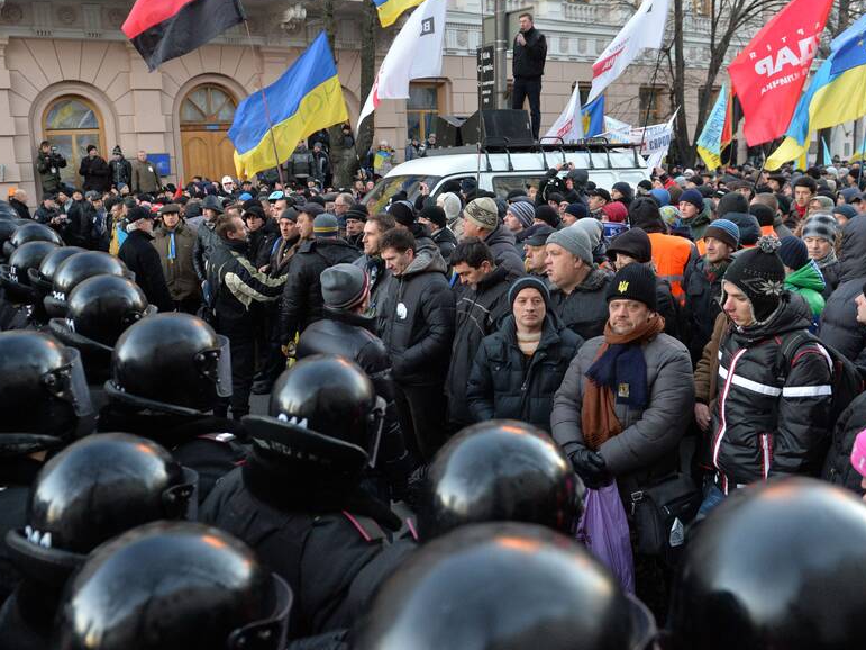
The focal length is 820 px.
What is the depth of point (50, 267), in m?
4.855
